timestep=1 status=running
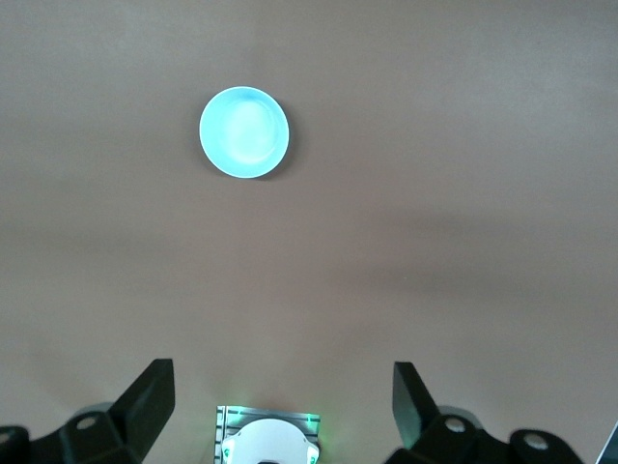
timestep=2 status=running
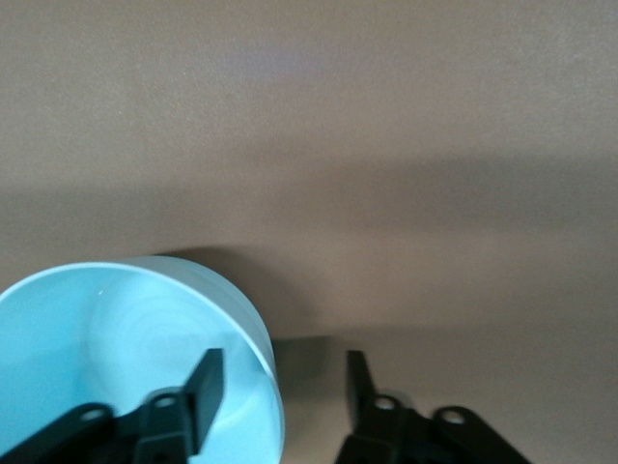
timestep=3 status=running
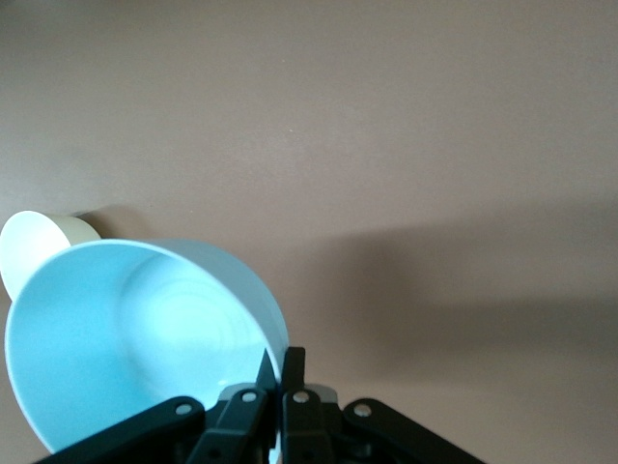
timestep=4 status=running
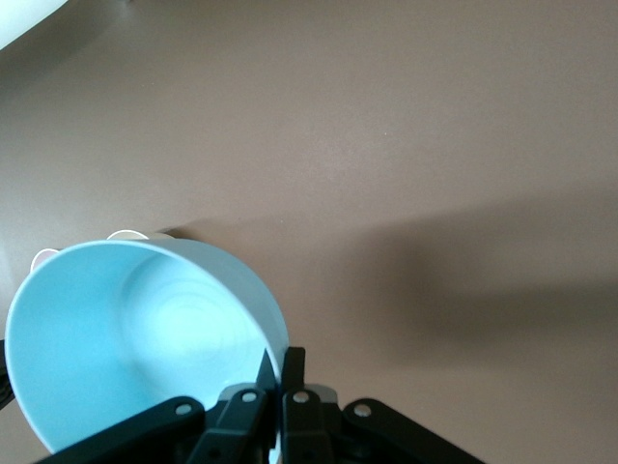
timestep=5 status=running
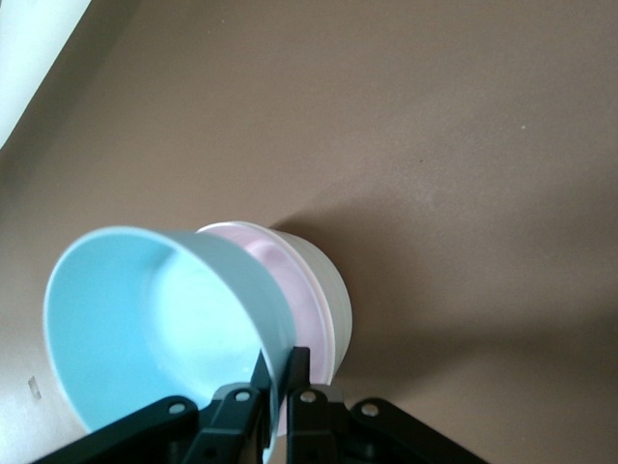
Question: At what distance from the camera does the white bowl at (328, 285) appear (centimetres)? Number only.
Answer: 19.7

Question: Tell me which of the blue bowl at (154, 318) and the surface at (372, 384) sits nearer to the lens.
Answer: blue bowl at (154, 318)

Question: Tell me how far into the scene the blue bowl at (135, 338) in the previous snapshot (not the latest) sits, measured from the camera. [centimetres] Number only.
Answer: 18.3

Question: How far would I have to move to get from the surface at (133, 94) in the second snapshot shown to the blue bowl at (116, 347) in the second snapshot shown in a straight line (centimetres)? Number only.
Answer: 11.4

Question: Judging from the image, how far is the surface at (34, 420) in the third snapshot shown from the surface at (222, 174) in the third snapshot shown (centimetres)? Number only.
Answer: 21.8

